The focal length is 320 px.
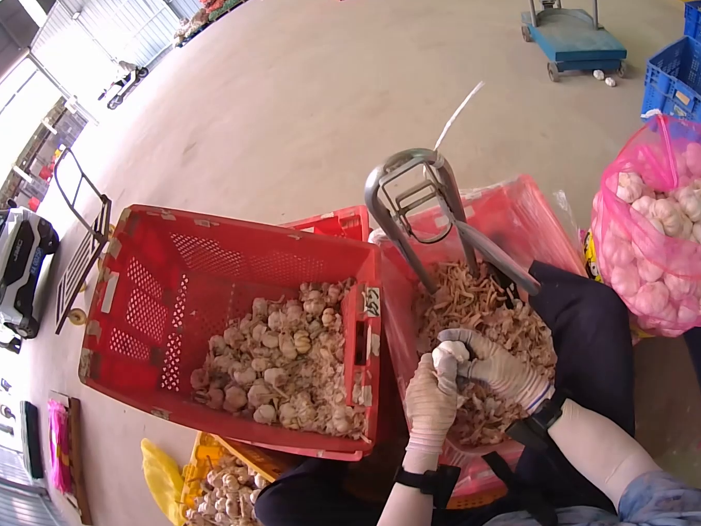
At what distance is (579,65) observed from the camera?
3.468 feet

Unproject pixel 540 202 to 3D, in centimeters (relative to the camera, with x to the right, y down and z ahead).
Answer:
(43.1, -13.5, 63.0)

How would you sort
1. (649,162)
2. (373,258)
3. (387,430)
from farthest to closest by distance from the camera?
(387,430)
(373,258)
(649,162)

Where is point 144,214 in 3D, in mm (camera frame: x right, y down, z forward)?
(-510, -108, 664)

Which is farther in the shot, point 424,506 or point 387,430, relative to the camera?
point 387,430

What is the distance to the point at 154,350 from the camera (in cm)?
79.9

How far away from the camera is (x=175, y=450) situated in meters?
1.27

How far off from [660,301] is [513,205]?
444 millimetres

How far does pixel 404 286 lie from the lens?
0.76 meters

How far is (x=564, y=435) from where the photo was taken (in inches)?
13.01

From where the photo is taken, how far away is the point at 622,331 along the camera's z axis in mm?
344

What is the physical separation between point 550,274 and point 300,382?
643 millimetres

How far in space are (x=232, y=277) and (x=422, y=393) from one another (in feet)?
2.26

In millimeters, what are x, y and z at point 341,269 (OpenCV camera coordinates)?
(-21, 17, 795)

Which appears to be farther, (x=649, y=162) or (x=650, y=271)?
(x=649, y=162)

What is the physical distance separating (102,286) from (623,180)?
99.6 cm

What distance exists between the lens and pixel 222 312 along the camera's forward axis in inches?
35.52

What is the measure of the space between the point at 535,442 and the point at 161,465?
1607 mm

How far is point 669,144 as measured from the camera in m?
0.27

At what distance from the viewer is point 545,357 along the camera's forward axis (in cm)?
67.1

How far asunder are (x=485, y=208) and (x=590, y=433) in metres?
0.56

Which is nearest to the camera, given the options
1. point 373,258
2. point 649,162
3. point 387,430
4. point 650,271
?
point 650,271

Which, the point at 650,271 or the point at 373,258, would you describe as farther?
the point at 373,258
